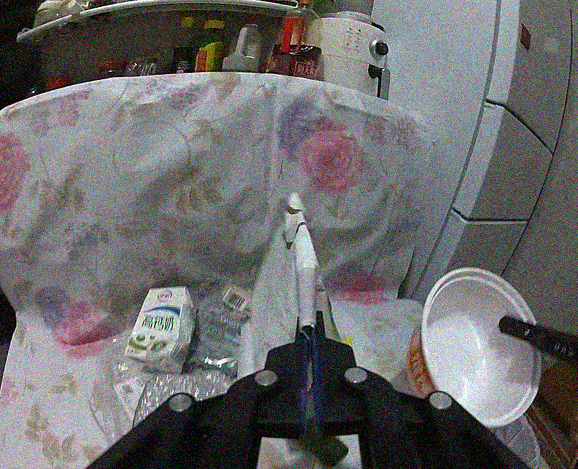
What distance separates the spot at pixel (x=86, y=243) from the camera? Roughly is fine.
0.27 meters

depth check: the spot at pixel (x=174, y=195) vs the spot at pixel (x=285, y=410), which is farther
the spot at pixel (x=174, y=195)

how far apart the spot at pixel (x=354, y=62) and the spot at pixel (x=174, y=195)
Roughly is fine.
0.56 meters

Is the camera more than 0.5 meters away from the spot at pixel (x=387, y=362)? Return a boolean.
false

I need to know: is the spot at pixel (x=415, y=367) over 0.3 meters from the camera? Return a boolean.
false

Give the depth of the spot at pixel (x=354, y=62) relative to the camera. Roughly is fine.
0.57 meters

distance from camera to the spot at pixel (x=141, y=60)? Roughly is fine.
0.55 meters

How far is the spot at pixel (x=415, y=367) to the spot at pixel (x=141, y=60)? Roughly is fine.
0.86 meters

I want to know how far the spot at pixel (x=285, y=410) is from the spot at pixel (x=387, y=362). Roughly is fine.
0.33 meters

